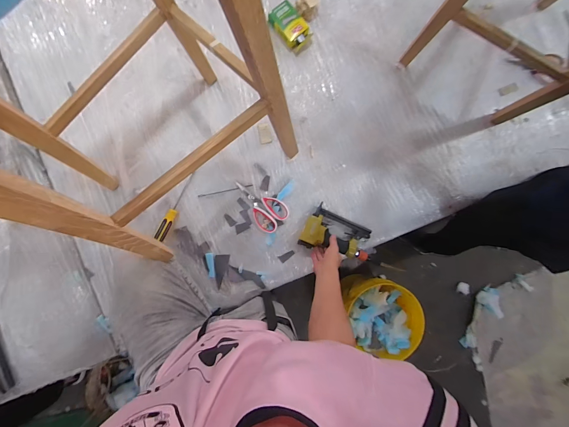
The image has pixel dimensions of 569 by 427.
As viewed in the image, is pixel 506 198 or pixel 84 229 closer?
pixel 84 229

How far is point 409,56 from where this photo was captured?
0.840 meters

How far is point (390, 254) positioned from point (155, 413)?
1.358 m

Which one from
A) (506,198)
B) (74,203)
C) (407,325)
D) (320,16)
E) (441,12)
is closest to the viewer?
(74,203)

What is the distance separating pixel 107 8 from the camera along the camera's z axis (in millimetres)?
822

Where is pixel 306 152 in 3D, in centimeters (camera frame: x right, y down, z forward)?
(6.6, -18.6, 85.2)

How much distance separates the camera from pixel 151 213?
0.823m

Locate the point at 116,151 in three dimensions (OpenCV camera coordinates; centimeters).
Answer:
(-47.7, -17.7, 79.8)

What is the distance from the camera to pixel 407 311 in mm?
1202

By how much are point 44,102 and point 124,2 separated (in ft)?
1.234

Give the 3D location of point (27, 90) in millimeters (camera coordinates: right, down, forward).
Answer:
(-741, -353, 807)

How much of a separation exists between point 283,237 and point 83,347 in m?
0.650

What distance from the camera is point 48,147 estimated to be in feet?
1.924

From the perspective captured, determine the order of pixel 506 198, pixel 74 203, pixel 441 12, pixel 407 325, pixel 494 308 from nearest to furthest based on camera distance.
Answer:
pixel 74 203 < pixel 441 12 < pixel 506 198 < pixel 407 325 < pixel 494 308

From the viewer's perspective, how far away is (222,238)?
83.5 centimetres

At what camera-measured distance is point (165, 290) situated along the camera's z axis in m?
0.659

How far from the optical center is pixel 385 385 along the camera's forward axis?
246 mm

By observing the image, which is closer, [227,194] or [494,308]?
[227,194]

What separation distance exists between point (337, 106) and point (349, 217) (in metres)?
0.346

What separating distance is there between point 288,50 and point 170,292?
2.527 feet

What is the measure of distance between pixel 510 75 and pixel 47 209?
1.265 metres

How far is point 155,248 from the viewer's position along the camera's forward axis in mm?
637

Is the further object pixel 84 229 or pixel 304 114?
pixel 304 114
